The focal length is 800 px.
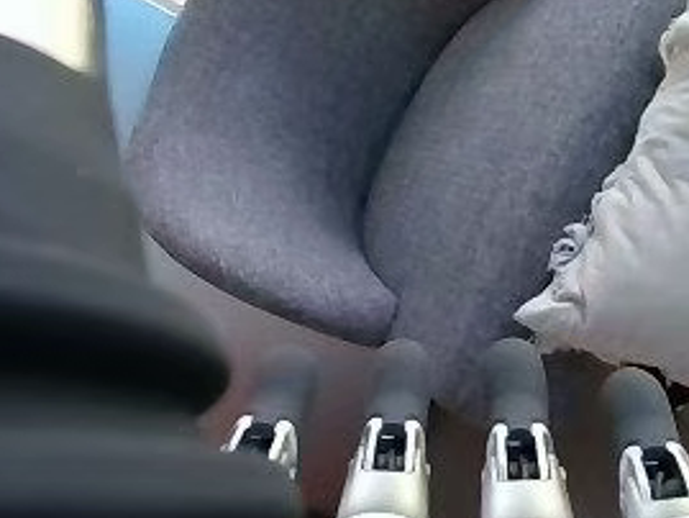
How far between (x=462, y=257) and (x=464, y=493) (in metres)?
0.669

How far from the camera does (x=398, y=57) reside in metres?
1.313

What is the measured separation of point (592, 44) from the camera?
83.7 centimetres

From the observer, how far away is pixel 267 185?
1213 millimetres

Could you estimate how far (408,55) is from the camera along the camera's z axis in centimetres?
131.0

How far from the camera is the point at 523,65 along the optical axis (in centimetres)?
94.0

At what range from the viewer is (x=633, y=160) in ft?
2.478

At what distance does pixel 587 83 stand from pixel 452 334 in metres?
0.305

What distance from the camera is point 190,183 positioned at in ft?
3.808

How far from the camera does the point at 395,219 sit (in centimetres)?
109.9

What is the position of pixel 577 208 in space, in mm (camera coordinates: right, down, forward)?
(243, -52, 814)

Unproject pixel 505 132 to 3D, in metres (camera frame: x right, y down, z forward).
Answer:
(0.185, -0.147, 0.902)

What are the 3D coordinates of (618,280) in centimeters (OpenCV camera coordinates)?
(25.4, 2.1, 72.3)

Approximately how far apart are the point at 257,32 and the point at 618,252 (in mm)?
800

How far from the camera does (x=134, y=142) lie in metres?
1.242
